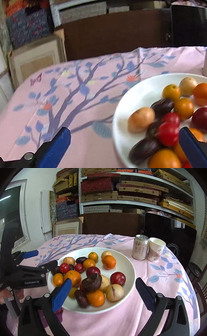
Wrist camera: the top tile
[request] Can you tell me which is farther away, point (105, 133) or point (83, 157)?
[reply] point (105, 133)
[request] How far back from the lens is point (35, 38)?
[reply] 1129 mm
[request] the depth at point (134, 20)?
[reply] 930 mm
[request] Depth check: which is nearer the camera, point (100, 52) or point (145, 133)?
[reply] point (145, 133)
